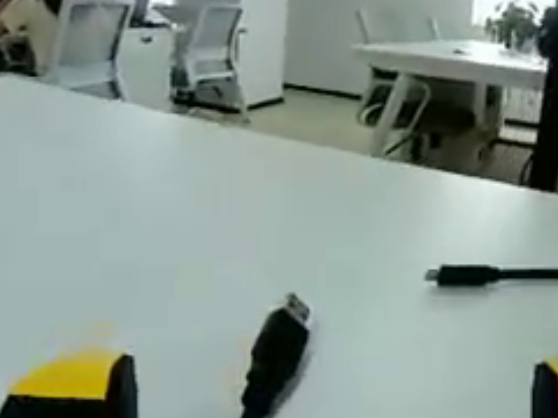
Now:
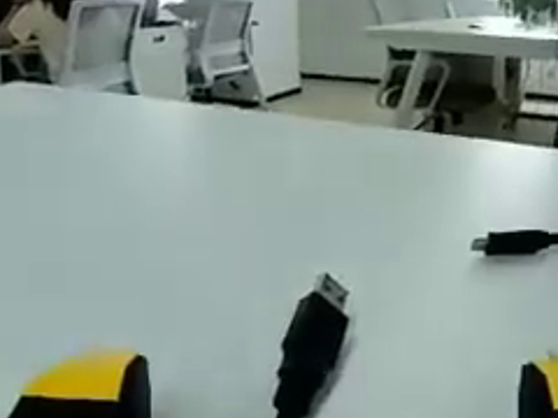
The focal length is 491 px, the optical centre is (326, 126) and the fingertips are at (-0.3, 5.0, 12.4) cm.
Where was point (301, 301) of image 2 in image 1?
[269, 315]
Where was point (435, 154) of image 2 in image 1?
[402, 185]
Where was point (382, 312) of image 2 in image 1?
[342, 330]
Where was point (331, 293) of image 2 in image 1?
[295, 310]
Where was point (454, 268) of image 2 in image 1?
[409, 295]
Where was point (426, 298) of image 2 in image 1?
[382, 320]
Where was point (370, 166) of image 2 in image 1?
[341, 192]
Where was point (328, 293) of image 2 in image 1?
[293, 310]
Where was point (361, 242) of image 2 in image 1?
[326, 263]
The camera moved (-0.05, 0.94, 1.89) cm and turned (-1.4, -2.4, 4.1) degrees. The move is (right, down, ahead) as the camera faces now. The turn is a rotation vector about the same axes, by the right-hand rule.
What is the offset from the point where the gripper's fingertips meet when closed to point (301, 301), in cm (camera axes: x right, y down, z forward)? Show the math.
In image 1: (269, 315)
Lens distortion: too large to triangulate
Depth by eye ≈ 14.8 cm
Right of the camera ≈ -0.8 cm
Down from the camera ≈ 5.5 cm
From the fingertips = (right, down, depth) - fingertips = (-0.8, 5.5, 14.8) - (-0.3, 5.0, 12.4) = (-0.5, 0.5, 2.4) cm
Between the fingers? no
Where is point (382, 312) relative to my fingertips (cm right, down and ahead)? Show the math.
In image 1: (342, 330)
Lens distortion: too large to triangulate
Depth by eye ≈ 16.8 cm
Right of the camera ≈ 2.0 cm
Down from the camera ≈ 6.7 cm
From the fingertips = (right, down, depth) - fingertips = (2.0, 6.7, 16.8) - (-0.3, 5.0, 12.4) = (2.3, 1.7, 4.4) cm
Between the fingers? no
